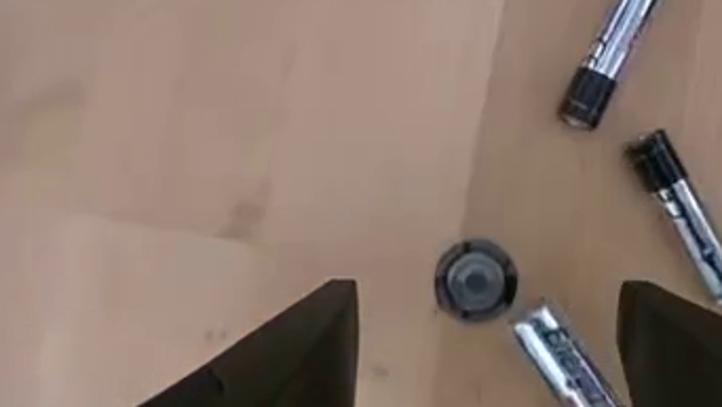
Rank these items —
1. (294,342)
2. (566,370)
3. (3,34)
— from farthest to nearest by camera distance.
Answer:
1. (3,34)
2. (566,370)
3. (294,342)

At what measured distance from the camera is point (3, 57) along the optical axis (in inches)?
6.36

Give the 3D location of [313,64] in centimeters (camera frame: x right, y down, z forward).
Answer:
(-1.0, -3.1, 15.5)

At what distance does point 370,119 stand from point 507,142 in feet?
0.102

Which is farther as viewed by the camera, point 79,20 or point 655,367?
point 79,20

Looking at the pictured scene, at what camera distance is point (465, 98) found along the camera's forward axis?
0.151 m

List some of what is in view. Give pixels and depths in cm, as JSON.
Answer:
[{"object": "upright battery", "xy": [478, 279], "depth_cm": 15.0}]

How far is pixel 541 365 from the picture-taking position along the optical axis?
142 mm

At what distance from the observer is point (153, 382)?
15.7 centimetres

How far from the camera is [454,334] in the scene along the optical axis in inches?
5.94

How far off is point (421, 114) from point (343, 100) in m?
0.018

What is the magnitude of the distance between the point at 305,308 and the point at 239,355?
0.016 m

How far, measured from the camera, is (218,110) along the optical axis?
6.17 inches

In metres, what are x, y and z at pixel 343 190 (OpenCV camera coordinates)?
(-0.004, -0.003, 0.154)

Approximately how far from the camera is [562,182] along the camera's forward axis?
0.149 m

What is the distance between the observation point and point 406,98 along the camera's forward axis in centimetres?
15.3

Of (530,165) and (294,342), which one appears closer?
(294,342)

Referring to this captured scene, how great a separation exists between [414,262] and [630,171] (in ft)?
0.172
